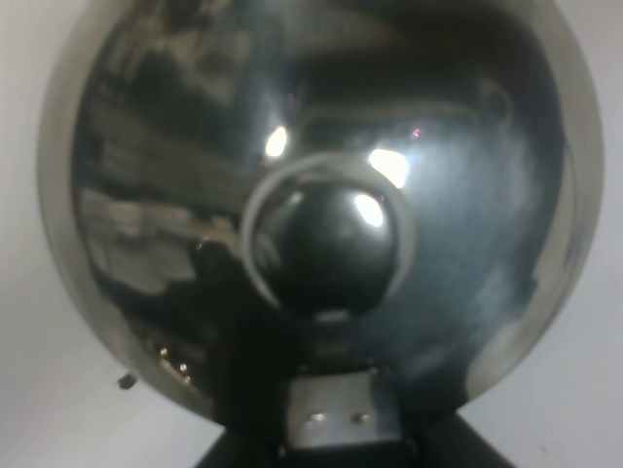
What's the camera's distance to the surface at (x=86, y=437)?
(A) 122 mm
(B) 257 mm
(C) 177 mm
(B)

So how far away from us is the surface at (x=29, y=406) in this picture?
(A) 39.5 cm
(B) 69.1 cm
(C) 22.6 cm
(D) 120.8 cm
(C)

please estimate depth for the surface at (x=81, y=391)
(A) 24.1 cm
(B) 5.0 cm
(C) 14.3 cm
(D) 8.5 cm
(A)

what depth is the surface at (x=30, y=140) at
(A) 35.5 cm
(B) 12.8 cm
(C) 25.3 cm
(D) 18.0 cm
(D)

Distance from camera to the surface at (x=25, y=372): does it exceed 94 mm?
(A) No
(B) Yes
(B)

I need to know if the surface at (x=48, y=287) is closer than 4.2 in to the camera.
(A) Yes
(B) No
(B)

